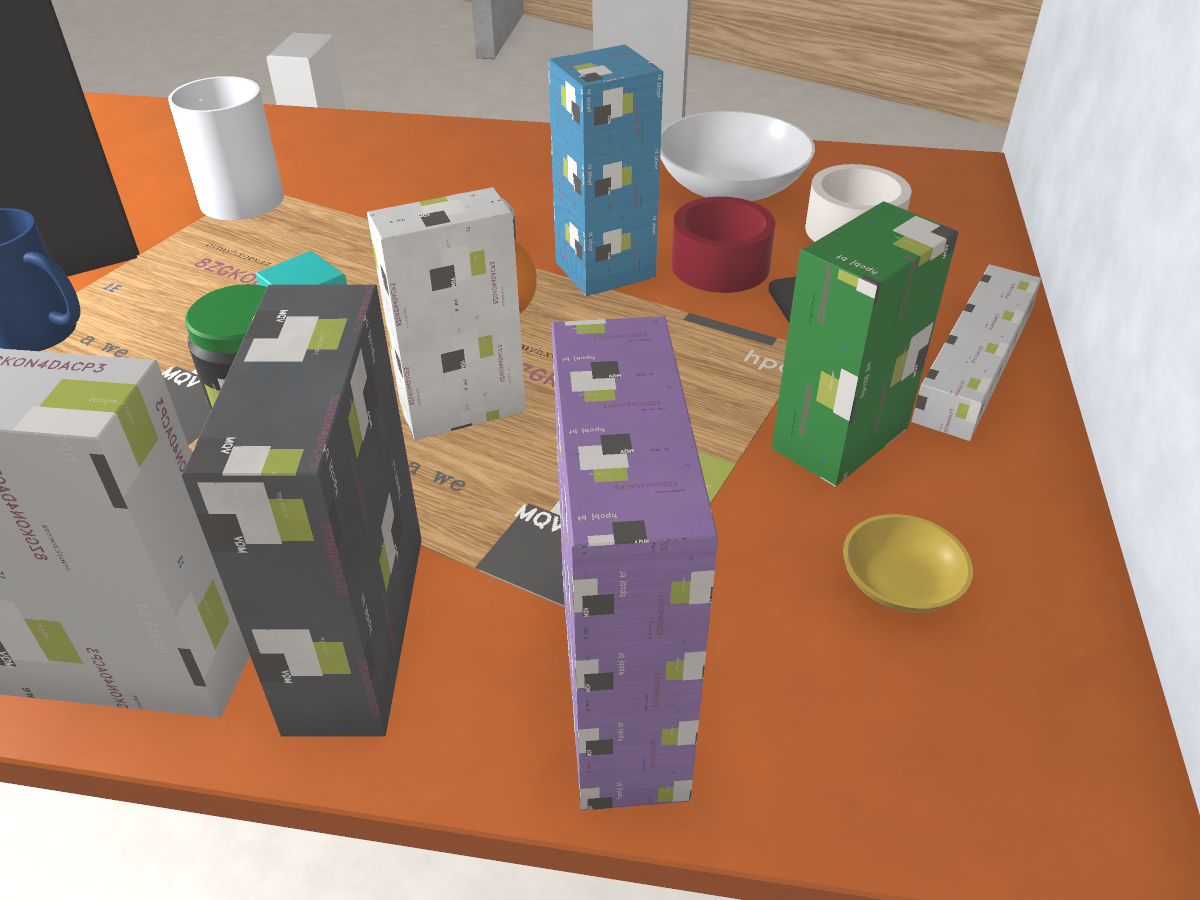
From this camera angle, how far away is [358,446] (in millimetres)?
520

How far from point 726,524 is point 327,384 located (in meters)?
0.321

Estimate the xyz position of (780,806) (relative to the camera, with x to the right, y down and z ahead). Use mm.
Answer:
(98, 194, 552)

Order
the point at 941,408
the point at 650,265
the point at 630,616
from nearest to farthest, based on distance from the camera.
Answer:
1. the point at 630,616
2. the point at 941,408
3. the point at 650,265

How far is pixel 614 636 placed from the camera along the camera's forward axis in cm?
45.1

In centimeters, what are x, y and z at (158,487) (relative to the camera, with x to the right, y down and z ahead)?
(-22.0, 1.9, 50.5)

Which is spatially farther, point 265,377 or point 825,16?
point 825,16

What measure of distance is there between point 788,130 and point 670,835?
79.6cm

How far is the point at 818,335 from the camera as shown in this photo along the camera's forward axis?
0.679 m

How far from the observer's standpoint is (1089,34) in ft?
2.889

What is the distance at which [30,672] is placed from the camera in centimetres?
58.7

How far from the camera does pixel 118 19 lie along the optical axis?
3.762 metres

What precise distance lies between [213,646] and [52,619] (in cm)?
8.4

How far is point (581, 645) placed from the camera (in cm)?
45.3

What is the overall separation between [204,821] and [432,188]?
920 mm

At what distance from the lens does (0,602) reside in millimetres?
544

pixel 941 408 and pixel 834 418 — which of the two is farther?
pixel 941 408

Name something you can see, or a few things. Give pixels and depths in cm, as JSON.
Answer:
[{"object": "mug", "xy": [32, 288], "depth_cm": 83.6}]
